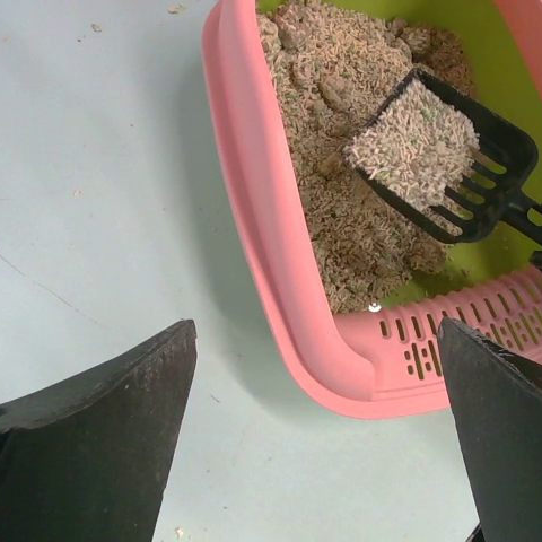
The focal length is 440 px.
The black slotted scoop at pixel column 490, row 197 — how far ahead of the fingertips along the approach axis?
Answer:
To be level with the black slotted scoop at pixel column 490, row 197, the gripper must still advance 156 mm.
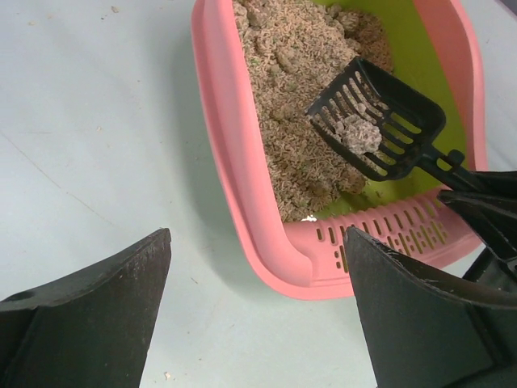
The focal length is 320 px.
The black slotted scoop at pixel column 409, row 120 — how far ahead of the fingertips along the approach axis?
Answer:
To be level with the black slotted scoop at pixel column 409, row 120, the gripper must still advance 185 mm.
